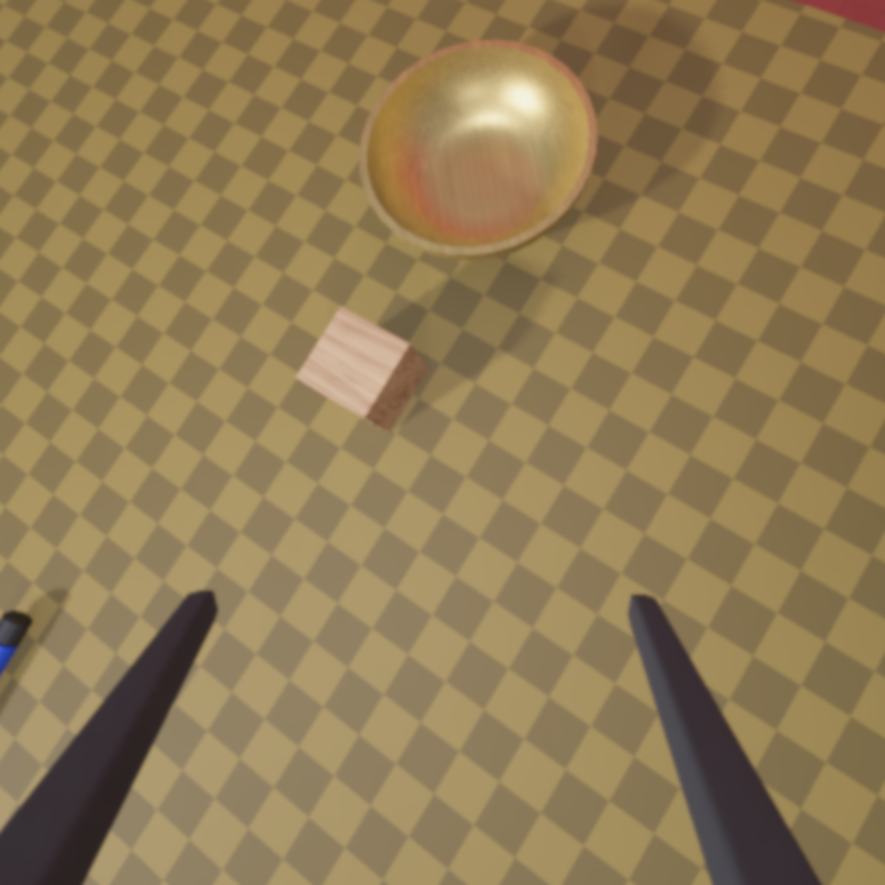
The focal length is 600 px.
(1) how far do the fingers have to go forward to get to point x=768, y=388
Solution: 4.8 inches
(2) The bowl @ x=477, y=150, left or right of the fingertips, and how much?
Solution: 0.5 inches right
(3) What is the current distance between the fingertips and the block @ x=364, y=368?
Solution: 4.8 inches
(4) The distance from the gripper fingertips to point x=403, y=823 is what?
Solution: 6.0 inches
